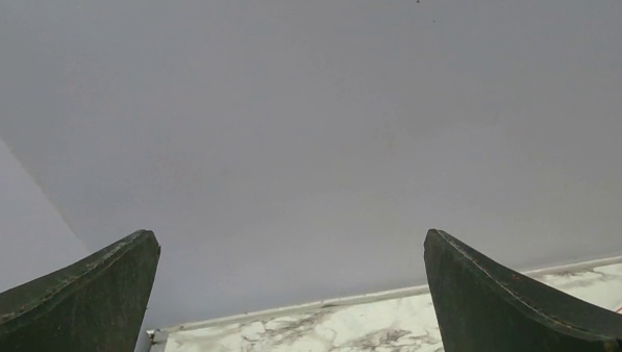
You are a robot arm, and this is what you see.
As far as I can tell, the spot at pixel [112, 197] is 68 cm from the camera.
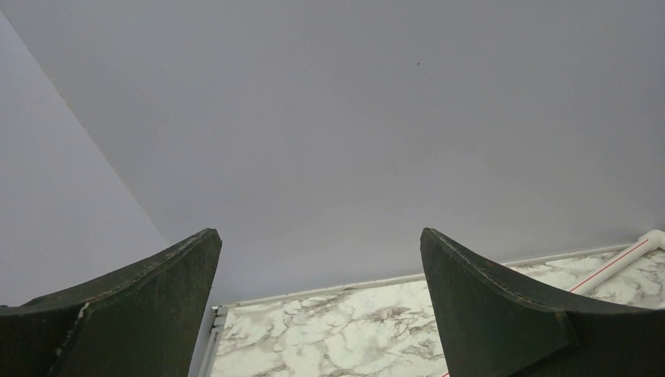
As far as I can tell, the spot at pixel [506, 67] is 52 cm from the camera.
